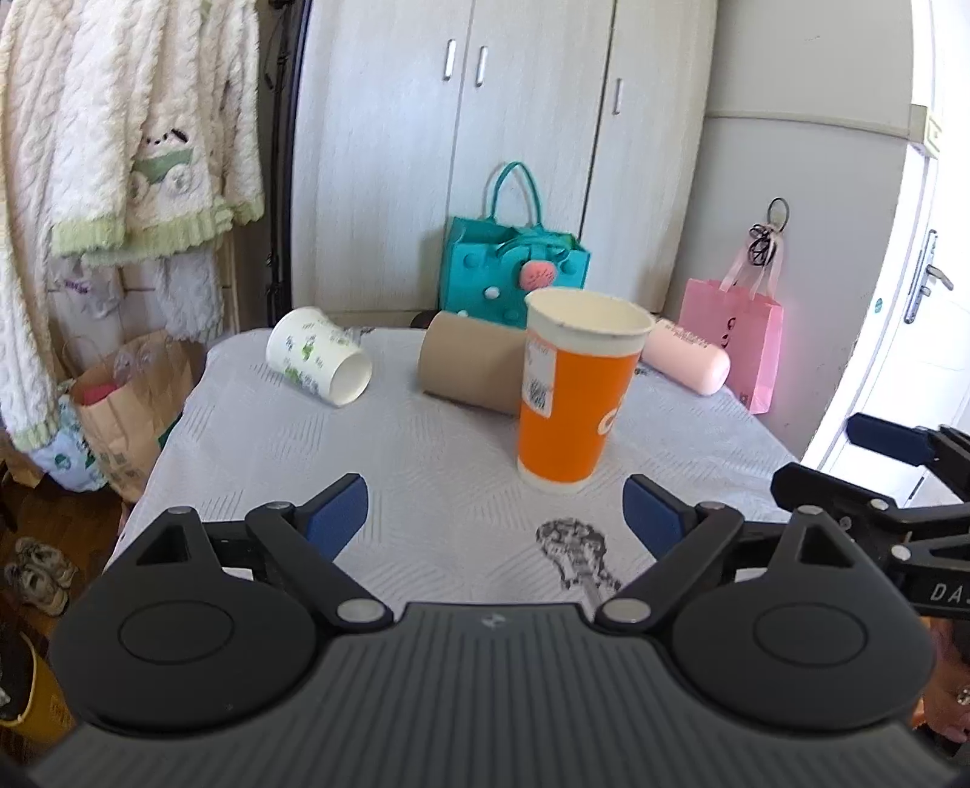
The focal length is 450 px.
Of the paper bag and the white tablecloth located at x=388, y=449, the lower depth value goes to the white tablecloth.
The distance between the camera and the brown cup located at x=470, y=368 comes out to 384 mm.
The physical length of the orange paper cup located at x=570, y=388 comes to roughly 141 mm.
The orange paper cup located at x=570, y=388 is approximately 70 mm in width.
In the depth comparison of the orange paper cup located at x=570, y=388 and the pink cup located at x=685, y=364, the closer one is the orange paper cup.
